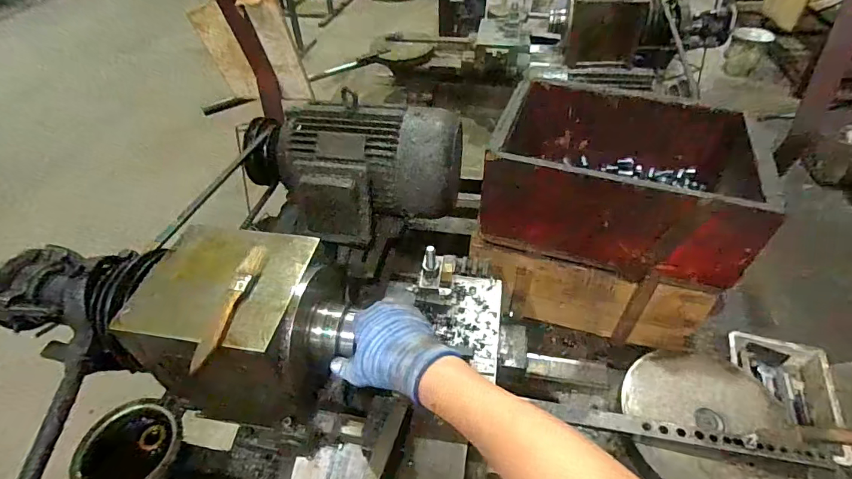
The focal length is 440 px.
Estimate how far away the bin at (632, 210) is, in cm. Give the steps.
Opposite edges: (485, 159), (784, 212)
Actual size parallel to the image plane ≈ 45.6 cm
Size in pixels = √((784 − 485)² + (212 − 159)²) = 304 px
Distance from the camera = focal length × actual size ÷ size in pixels = 440 × 45.6 ÷ 304 = 66.0 cm
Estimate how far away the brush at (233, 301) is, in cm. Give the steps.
Opposite edges: (258, 245), (194, 372)
Actual size parallel to the image plane ≈ 14.5 cm
Size in pixels = √((258 − 194)² + (372 − 245)²) = 142 px
Distance from the camera = focal length × actual size ÷ size in pixels = 440 × 14.5 ÷ 142 = 44.9 cm
